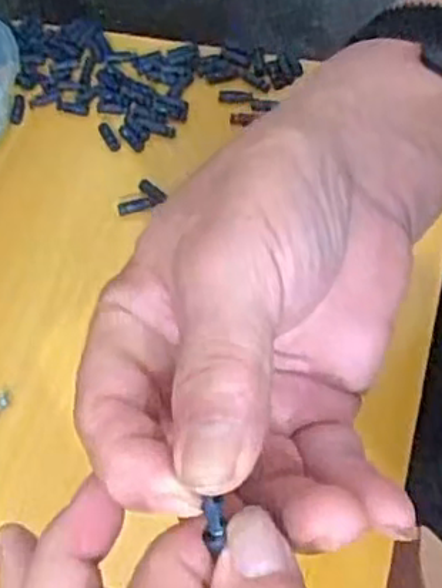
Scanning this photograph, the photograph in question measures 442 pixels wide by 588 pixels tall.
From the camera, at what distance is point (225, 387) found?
8.01 inches

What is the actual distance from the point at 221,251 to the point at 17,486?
27.3 cm

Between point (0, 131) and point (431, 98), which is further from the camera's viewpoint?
point (0, 131)

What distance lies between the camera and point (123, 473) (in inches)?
8.14

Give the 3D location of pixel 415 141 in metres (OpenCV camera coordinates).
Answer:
(0.060, -0.047, 0.261)

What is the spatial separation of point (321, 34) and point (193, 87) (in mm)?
478

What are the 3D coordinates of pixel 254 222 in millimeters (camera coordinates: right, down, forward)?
(9, -19, 218)

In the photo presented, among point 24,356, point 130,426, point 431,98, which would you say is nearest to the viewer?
point 130,426

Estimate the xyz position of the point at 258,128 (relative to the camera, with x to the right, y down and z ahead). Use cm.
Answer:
(1.1, -4.8, 24.3)

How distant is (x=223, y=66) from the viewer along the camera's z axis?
0.582 meters

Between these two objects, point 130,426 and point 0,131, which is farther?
point 0,131

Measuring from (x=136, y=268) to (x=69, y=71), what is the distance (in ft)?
1.263

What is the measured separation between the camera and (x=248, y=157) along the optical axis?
232mm

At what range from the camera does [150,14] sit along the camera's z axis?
1002 mm

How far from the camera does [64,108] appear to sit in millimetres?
571

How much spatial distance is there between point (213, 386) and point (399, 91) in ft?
0.374

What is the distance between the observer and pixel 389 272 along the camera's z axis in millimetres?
247

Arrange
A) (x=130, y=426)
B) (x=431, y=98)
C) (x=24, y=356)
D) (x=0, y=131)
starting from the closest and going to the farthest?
(x=130, y=426) < (x=431, y=98) < (x=24, y=356) < (x=0, y=131)

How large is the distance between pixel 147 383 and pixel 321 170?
77 millimetres

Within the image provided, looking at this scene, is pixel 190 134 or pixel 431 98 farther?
pixel 190 134

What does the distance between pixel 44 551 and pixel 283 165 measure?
12.1cm

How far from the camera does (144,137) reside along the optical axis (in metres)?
0.556

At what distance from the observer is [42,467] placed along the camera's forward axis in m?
0.447
